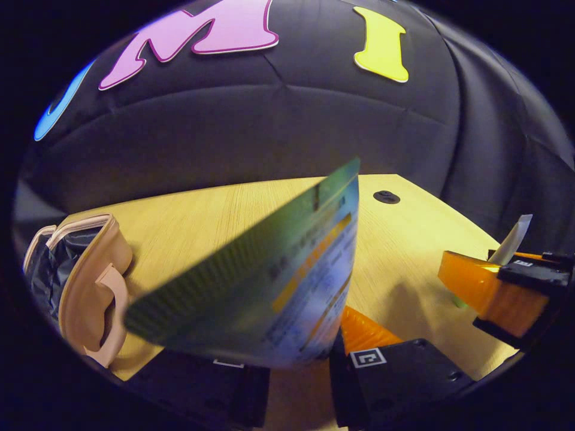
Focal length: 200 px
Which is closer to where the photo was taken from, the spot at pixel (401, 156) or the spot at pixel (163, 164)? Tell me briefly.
The nearer one is the spot at pixel (163, 164).
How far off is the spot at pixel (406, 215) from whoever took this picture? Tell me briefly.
The depth is 0.30m.
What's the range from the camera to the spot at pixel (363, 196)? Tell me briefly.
I'd say 0.36m.
